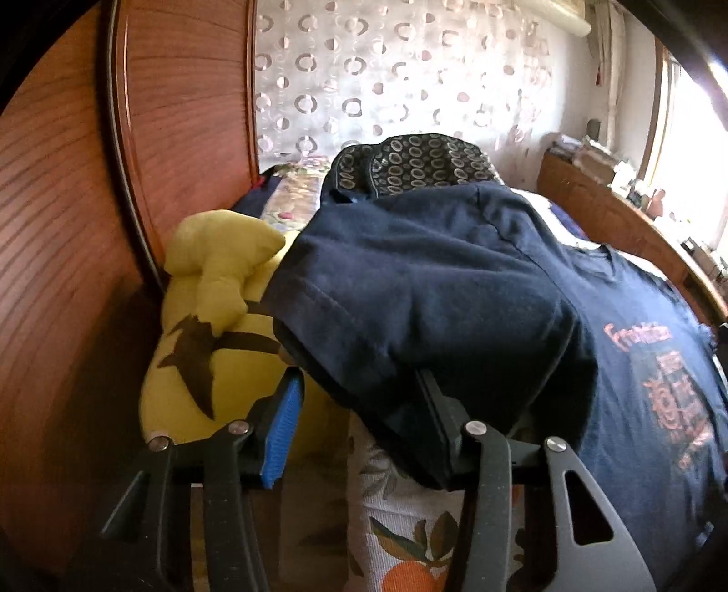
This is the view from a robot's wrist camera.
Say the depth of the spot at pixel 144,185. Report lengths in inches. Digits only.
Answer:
15.5
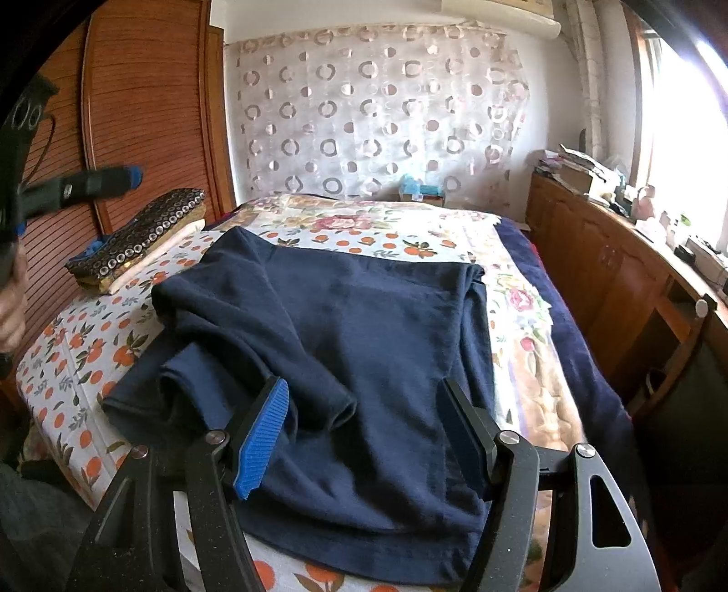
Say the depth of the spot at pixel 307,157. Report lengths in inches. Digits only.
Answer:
79.0
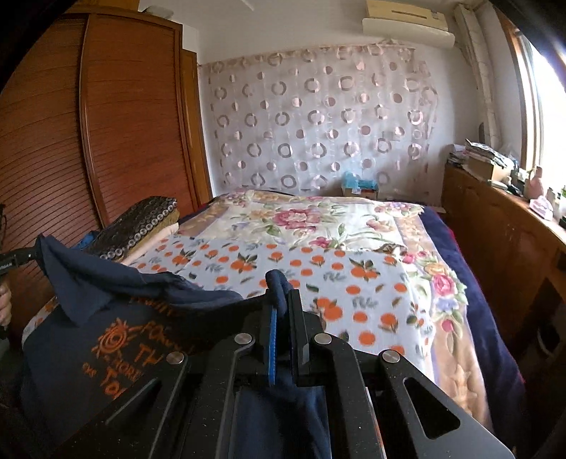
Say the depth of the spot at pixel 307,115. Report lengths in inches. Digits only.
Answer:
73.9
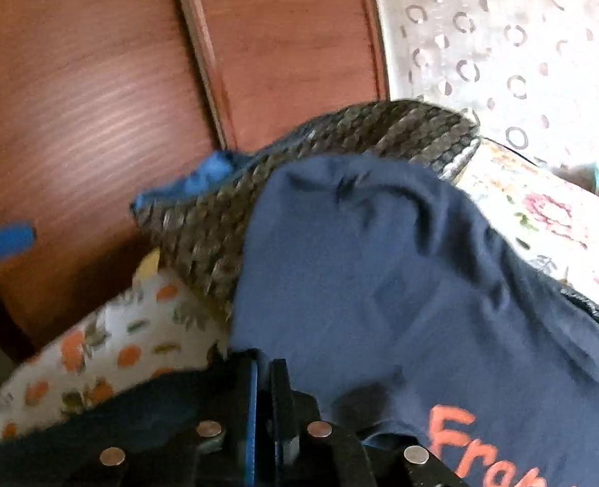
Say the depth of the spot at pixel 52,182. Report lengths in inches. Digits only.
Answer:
23.0
